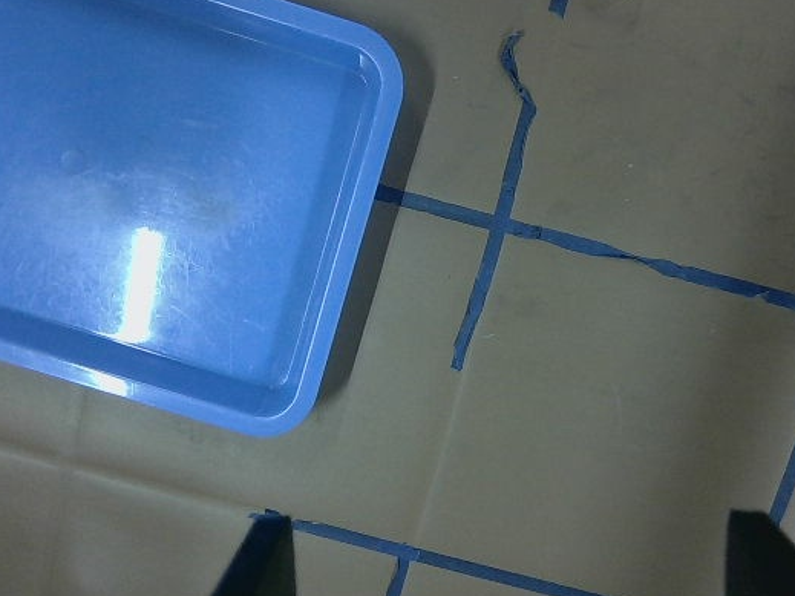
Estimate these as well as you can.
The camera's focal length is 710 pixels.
Query: How far in front of the tool tip does the blue tray at (x=176, y=130) sit along the tool axis, ignoring sideways offset? No need to be exact. Write numbers in words.
Result: Thirty-one centimetres
Query: The blue tray at (x=176, y=130) is the target. How far do I shift sideways and vertically to align? No need to be exact. Write numbers in words.
Result: Left: nineteen centimetres, then up: twelve centimetres
